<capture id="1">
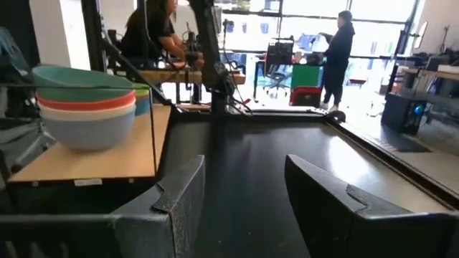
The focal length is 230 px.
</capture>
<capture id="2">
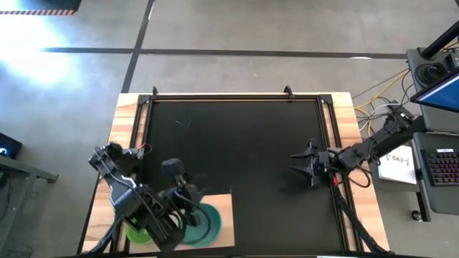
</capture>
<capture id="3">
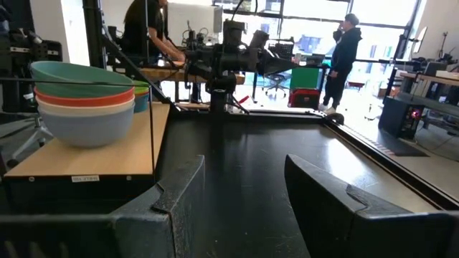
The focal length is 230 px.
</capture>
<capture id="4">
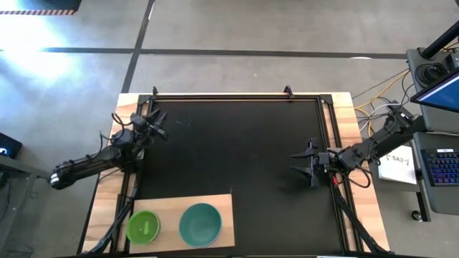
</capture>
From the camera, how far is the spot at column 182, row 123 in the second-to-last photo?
0.75 meters
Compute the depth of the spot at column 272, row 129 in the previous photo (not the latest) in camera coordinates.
0.77 meters
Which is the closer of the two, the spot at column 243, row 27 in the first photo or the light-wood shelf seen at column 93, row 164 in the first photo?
The light-wood shelf seen at column 93, row 164 in the first photo
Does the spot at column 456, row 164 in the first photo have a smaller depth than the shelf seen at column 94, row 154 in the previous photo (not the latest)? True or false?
False
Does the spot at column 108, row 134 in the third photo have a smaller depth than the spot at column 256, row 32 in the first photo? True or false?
True
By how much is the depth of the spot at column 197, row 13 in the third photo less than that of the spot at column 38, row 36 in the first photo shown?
0.56 meters
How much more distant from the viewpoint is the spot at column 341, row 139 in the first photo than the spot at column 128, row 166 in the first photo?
0.28 meters
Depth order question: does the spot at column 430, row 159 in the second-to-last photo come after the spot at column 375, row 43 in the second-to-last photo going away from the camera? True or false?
False
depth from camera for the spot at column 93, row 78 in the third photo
0.46 meters
